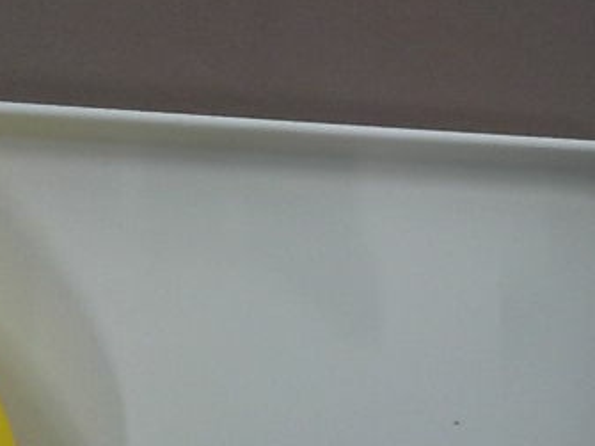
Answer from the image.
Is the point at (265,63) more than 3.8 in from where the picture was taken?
Yes.
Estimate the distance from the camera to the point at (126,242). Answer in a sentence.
The point at (126,242) sits about 9 in away.
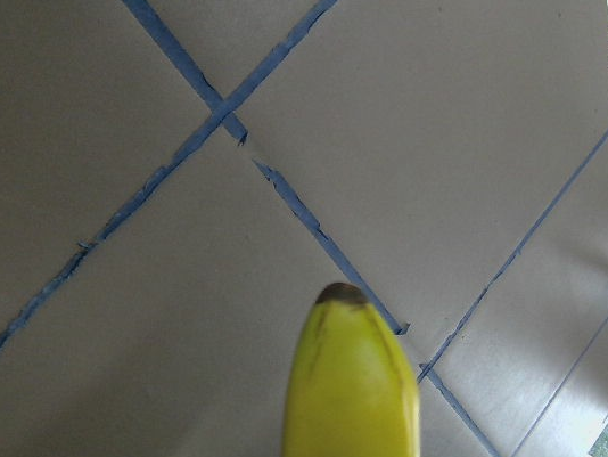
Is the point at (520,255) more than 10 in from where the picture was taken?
Yes.
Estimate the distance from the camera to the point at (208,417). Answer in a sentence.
The point at (208,417) sits about 16 in away.
